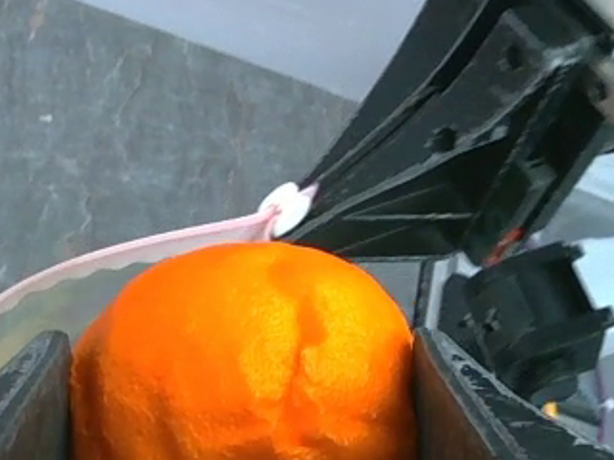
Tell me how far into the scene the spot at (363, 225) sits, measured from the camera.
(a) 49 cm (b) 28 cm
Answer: (b) 28 cm
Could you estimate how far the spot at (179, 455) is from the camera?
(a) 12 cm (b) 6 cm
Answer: (a) 12 cm
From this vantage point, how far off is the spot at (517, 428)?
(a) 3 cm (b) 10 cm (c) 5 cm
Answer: (b) 10 cm
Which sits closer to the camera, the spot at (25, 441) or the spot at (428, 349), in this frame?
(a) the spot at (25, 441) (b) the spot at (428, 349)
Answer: (a) the spot at (25, 441)
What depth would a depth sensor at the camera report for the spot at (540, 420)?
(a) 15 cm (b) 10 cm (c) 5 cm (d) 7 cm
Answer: (b) 10 cm
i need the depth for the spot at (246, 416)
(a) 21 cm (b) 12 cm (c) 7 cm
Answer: (b) 12 cm
